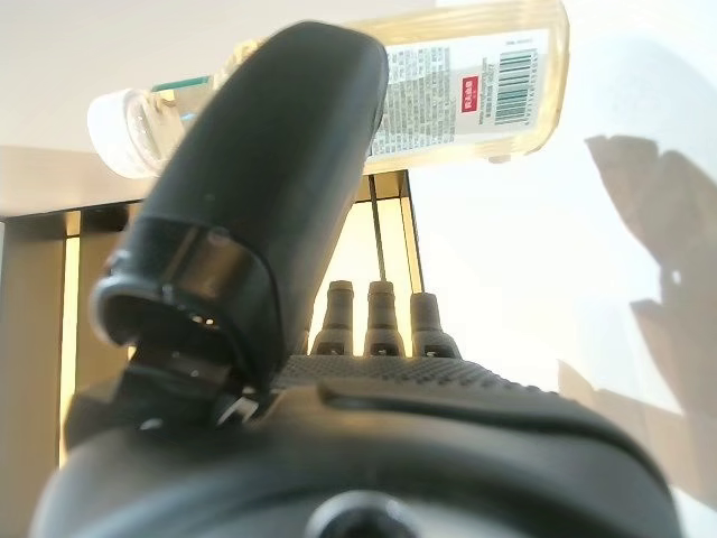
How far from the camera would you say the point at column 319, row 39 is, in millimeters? 74
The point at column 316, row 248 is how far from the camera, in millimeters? 60
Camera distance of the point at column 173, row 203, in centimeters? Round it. 5
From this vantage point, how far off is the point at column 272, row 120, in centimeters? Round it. 6
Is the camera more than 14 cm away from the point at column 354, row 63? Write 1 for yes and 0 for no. 0
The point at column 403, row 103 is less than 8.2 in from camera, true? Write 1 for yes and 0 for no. 1
